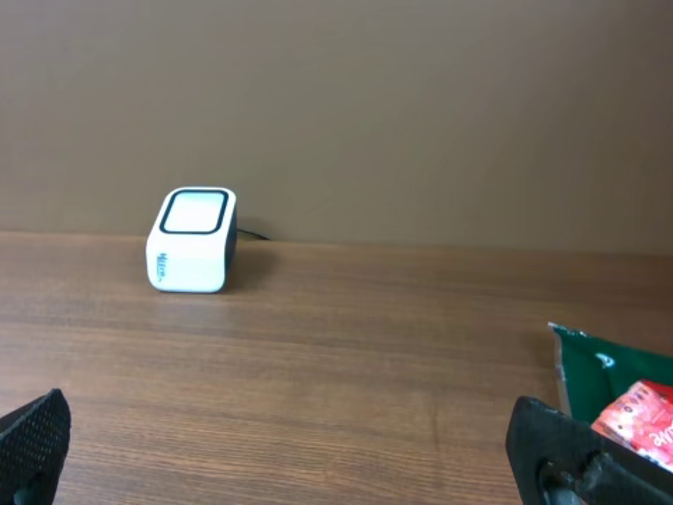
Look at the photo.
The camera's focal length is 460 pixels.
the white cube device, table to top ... 8cm
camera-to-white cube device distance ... 50cm
